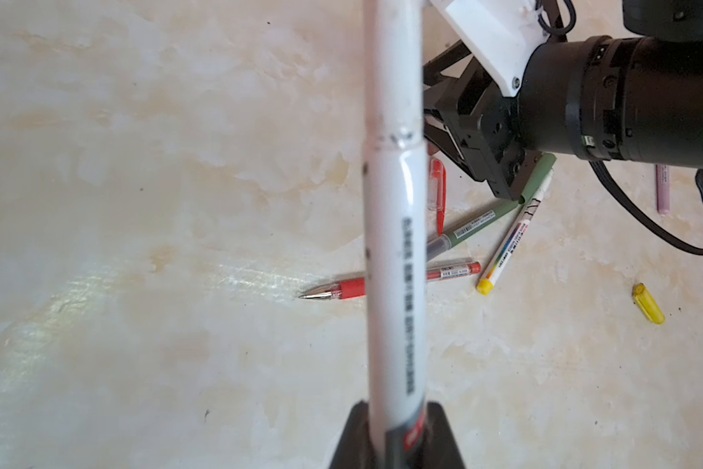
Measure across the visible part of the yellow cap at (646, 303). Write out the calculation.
Physical span ≈ 4.6 cm
Edges: (633, 285), (661, 324)
Span in pixels = √((661 - 633)² + (324 - 285)²) = 48 px
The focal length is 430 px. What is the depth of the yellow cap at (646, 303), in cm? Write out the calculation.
Depth = focal length · physical span / span in pixels = 430 · 4.6 / 48 = 41.2 cm
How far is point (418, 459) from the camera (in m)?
0.076
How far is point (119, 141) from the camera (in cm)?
23.0
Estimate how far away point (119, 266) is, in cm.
22.0
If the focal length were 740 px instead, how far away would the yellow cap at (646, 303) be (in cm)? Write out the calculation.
Depth = focal length · physical span / span in pixels = 740 · 4.6 / 48 = 70.9 cm
